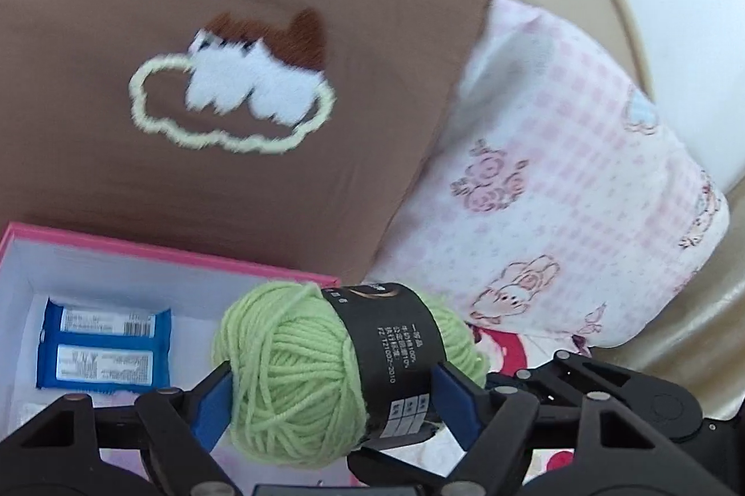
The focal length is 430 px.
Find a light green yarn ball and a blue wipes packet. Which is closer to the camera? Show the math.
Light green yarn ball: pixel (285, 341), depth ≈ 13.9 cm
Blue wipes packet: pixel (107, 352), depth ≈ 32.9 cm
Comparison: 13.9 < 32.9
Closer: light green yarn ball
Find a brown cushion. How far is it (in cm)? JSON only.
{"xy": [15, 32], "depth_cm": 21.9}
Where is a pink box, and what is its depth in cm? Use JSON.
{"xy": [37, 264], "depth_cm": 29.9}
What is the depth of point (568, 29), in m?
0.322
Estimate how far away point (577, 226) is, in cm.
46.6
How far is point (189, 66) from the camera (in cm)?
27.3
